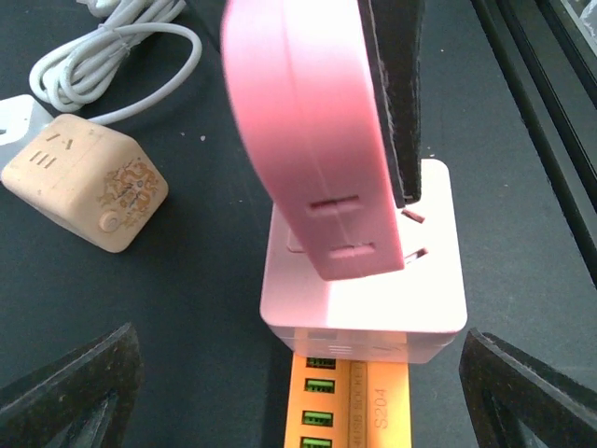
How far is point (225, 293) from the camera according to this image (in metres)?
0.21

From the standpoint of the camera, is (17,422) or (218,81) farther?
(218,81)

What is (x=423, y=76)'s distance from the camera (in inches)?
10.87

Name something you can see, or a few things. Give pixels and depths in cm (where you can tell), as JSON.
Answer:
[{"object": "coiled white cable", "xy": [112, 57]}, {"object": "pink plug adapter", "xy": [308, 140], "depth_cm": 4.4}, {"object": "orange power strip", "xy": [350, 401], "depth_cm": 14.6}, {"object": "beige cube adapter", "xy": [89, 182], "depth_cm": 18.9}, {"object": "pale pink cube socket", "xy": [373, 300], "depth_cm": 10.5}]

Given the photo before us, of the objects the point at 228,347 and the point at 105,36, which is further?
the point at 105,36

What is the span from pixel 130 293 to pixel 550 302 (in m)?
0.23

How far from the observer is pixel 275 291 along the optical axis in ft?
0.36

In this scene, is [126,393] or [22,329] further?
[22,329]

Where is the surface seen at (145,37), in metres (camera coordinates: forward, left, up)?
(0.330, 0.140, 0.172)

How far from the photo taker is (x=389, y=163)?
0.259ft

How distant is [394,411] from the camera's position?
5.62 inches

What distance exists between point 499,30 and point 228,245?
0.27m

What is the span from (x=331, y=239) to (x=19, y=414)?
0.06 meters

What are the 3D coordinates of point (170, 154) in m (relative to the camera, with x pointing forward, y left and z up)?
(0.267, 0.095, 0.053)

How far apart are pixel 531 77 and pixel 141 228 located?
292 mm

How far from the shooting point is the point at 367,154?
45mm

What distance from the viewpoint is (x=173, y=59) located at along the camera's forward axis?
0.32 meters

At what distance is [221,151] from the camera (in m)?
0.26
